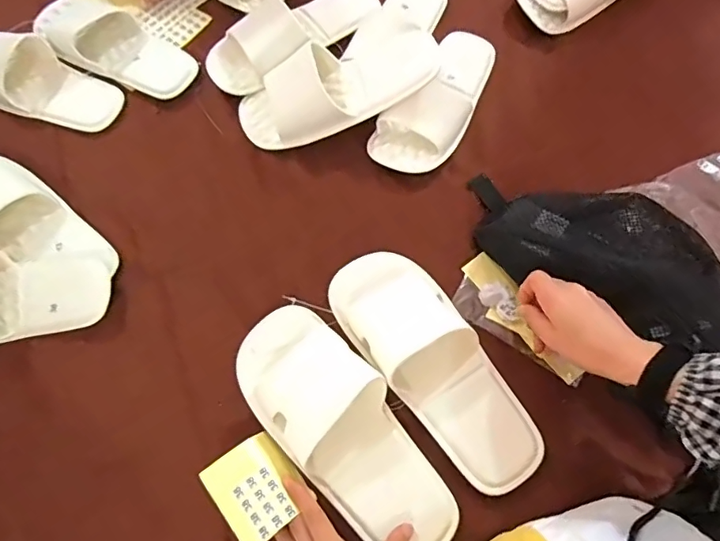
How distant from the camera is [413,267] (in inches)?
22.07

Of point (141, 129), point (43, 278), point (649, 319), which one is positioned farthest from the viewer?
point (141, 129)

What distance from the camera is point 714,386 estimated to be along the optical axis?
1.200 ft

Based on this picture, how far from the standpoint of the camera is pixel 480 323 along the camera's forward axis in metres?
0.546

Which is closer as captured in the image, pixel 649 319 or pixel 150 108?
pixel 649 319

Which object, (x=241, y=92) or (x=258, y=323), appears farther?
(x=241, y=92)

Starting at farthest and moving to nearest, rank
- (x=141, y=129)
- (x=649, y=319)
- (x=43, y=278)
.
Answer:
1. (x=141, y=129)
2. (x=43, y=278)
3. (x=649, y=319)

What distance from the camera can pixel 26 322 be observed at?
54.1 cm

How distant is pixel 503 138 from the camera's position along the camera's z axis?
2.127 ft

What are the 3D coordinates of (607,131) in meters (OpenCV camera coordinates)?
(0.337, -0.189, 0.680)

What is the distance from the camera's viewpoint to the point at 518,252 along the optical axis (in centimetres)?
53.7

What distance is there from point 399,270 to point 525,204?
158mm

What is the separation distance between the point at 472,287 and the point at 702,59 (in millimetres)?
482

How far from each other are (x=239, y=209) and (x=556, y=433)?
43.2 cm

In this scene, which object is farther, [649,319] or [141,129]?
[141,129]

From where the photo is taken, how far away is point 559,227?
0.523 m

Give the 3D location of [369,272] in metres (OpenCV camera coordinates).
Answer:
(0.011, 0.002, 0.564)

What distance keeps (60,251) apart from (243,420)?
0.288 meters

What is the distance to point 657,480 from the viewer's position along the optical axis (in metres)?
0.481

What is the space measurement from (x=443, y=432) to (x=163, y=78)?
0.561 m

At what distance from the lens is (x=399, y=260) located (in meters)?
0.569

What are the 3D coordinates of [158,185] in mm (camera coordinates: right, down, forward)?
(-246, -104, 620)

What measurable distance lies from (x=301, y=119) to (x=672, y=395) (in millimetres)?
477
